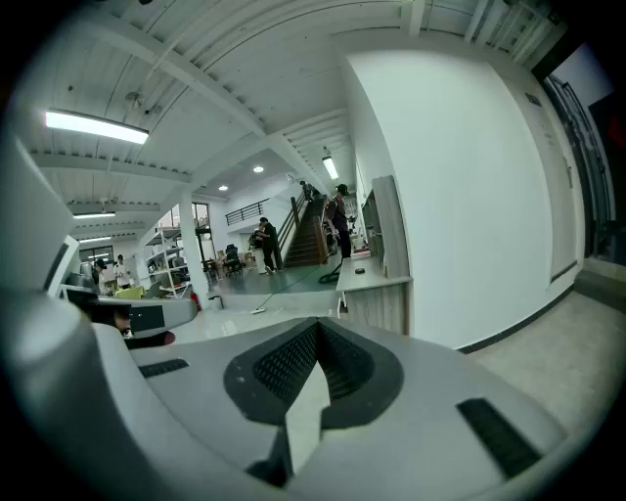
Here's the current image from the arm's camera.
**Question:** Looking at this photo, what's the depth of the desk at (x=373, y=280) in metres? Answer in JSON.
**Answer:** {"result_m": 0.86}

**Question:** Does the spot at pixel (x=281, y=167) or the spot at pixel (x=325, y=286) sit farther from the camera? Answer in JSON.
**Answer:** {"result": "spot at pixel (x=281, y=167)"}

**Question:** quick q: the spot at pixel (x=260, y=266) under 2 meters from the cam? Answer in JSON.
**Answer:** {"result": false}

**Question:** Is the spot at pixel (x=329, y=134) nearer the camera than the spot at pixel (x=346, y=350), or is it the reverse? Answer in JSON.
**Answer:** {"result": "spot at pixel (x=346, y=350)"}

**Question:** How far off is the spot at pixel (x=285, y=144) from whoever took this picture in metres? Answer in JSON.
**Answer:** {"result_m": 2.23}

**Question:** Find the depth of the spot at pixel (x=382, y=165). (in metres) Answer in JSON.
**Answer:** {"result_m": 0.91}

